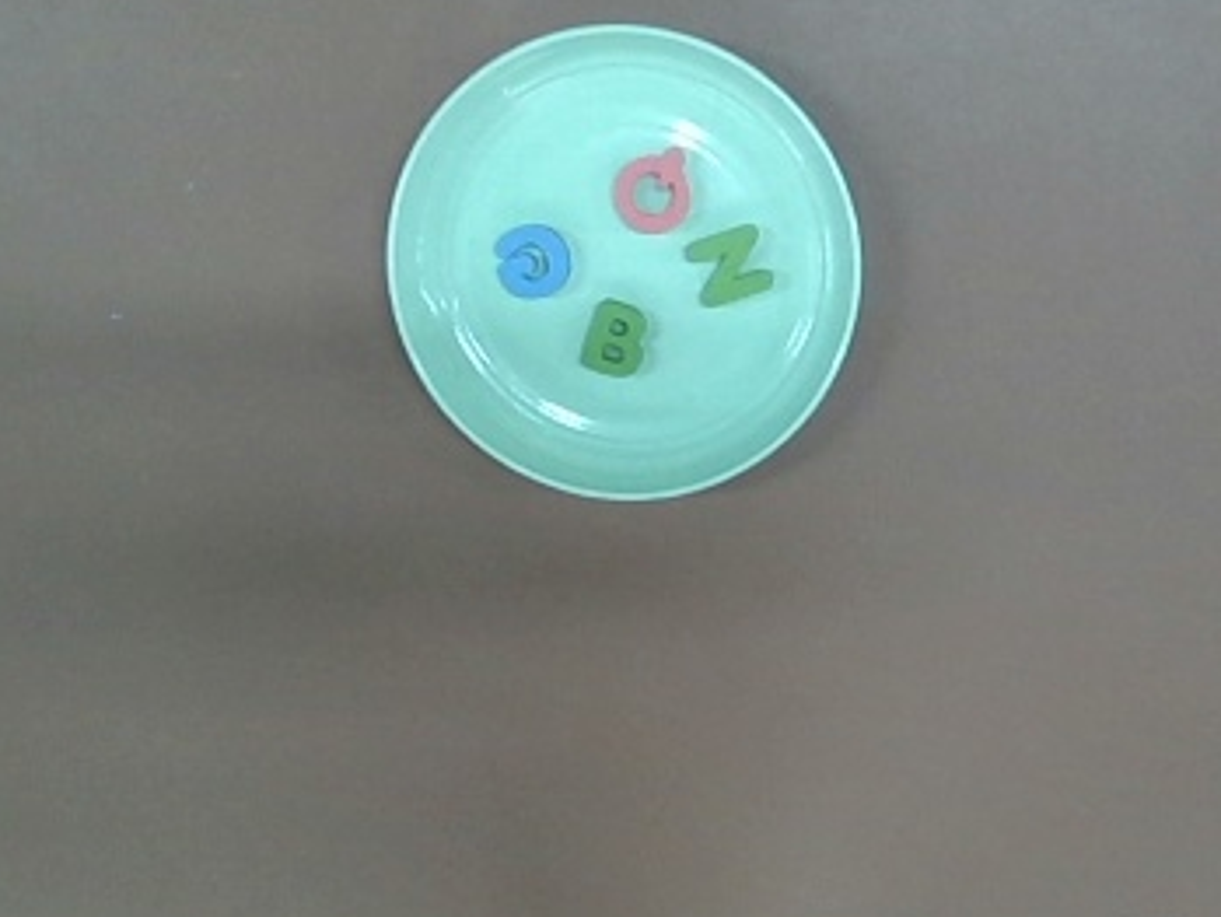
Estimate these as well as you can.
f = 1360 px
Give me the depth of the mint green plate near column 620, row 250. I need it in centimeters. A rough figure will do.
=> 59
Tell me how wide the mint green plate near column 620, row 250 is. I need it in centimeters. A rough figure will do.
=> 20
